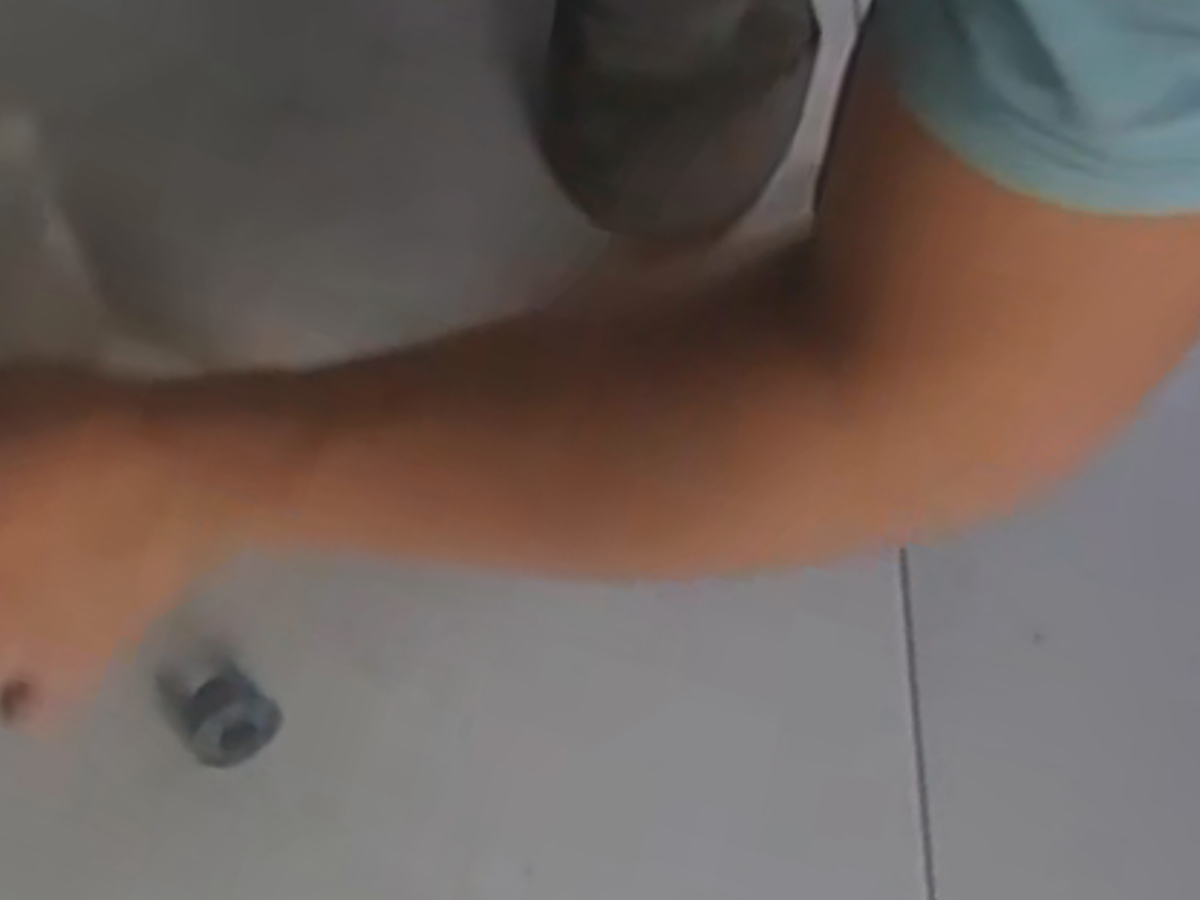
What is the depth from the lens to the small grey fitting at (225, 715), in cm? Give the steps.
Edges: (194, 756), (264, 691)
Real size across the line of sight ≈ 3.2 cm
Size in pixels = √((264 - 194)² + (756 - 691)²) = 96 px
Focal length ≈ 1740 px
Distance = focal length × real size / size in pixels = 1740 × 3.2 / 96 = 58.0 cm
